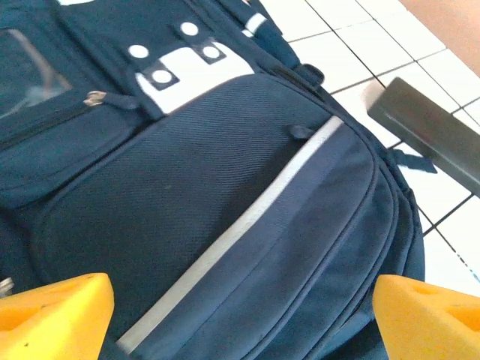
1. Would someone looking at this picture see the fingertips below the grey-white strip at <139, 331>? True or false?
False.
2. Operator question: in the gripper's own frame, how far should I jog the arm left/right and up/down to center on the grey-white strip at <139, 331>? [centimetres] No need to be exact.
Left 6 cm and down 8 cm.
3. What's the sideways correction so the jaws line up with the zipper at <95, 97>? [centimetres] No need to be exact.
Left 12 cm.
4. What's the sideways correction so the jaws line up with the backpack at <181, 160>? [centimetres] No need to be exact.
Left 5 cm.
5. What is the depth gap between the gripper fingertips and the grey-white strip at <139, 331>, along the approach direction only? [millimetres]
41 mm.
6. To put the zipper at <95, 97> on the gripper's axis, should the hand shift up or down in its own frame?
Up.
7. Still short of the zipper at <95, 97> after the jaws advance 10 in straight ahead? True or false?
False.
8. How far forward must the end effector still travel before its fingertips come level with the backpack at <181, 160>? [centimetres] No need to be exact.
14 cm.
